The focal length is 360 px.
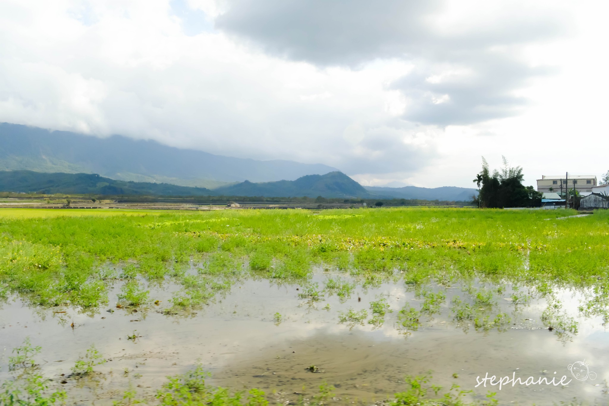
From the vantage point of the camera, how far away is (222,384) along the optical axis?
19.3 ft

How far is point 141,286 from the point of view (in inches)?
487

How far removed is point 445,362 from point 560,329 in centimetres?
348

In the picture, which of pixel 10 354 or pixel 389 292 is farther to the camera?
pixel 389 292

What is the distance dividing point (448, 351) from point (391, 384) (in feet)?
6.10

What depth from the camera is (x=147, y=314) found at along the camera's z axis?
9.40 m

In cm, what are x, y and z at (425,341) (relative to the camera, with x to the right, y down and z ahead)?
(253, 289, 759)

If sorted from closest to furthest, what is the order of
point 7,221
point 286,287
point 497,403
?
1. point 497,403
2. point 286,287
3. point 7,221

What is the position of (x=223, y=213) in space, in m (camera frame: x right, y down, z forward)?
(-10.97, 1.36, 49.12)

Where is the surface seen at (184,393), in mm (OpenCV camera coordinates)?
(-1807, 2863, 5469)

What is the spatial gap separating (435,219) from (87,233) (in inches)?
1181

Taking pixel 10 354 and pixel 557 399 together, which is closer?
pixel 557 399

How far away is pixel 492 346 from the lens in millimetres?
7344

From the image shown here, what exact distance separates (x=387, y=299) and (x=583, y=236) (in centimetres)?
1800

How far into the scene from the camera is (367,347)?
289 inches

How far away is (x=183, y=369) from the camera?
6.45 m

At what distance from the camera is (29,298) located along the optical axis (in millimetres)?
10836

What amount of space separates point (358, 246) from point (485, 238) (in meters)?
7.91

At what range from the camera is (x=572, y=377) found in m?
6.19

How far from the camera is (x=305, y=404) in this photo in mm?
5312

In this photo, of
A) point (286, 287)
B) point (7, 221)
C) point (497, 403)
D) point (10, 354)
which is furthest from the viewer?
point (7, 221)

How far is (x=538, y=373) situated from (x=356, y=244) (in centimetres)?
1403
